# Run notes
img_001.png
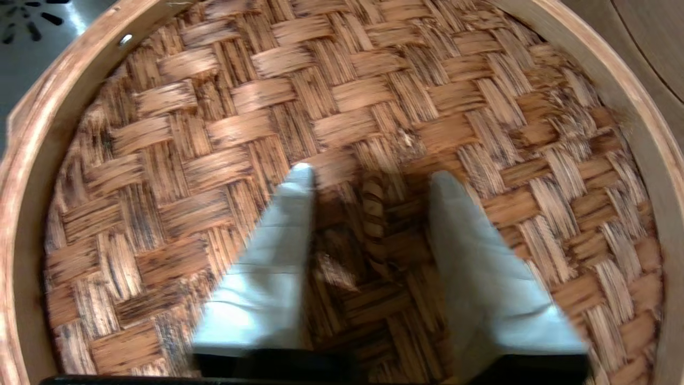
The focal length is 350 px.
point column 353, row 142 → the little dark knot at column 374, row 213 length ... 0.03 m
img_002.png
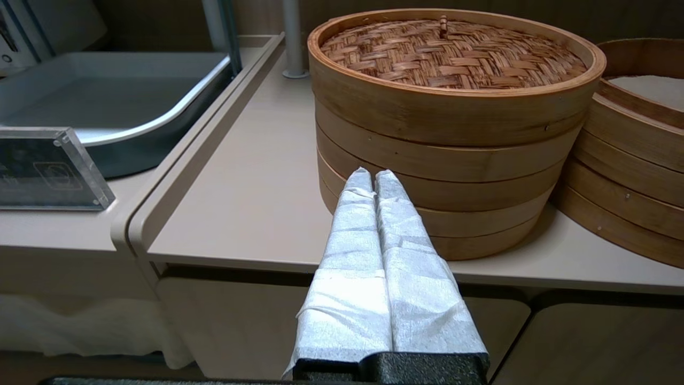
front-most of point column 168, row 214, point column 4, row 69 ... Point column 168, row 214
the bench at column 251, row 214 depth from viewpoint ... 0.38 m
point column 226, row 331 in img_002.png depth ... 0.44 m
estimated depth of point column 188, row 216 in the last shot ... 0.38 m
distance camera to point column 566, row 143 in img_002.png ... 0.29 m
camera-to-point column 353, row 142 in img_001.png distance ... 0.14 m
